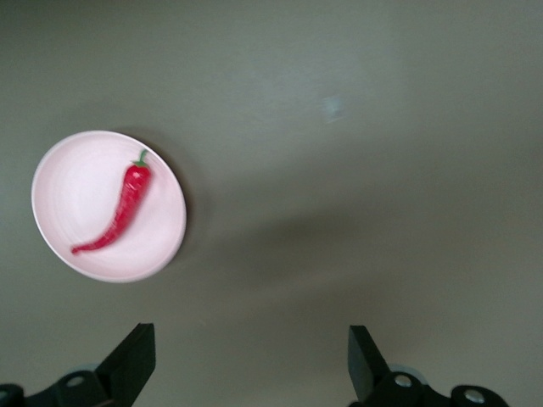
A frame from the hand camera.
Input: How far forward of the tool tip is the pink plate at (78, 177), along the tool axis? A rough figure will do. Spell it out.
Output: eleven inches
Input: If we only count the gripper's forward direction, how far is the red chili pepper at (137, 180) from the fingertips? A rough figure will do. Spell it out.
Output: ten inches
Input: Exercise: find the lateral displacement from the fingertips to the pink plate at (78, 177). A rough figure will do. Spell it out.
Output: left ten inches
Input: sideways and vertical correction to aim the gripper at the red chili pepper at (137, 180)? A rough figure will do. Spell it out.
Output: left six inches, up three inches
Input: Find how much the pink plate at (78, 177) is above or below the end effector axis, per the wrist camera. A rough figure will do. Spell it out.
Output: up three inches
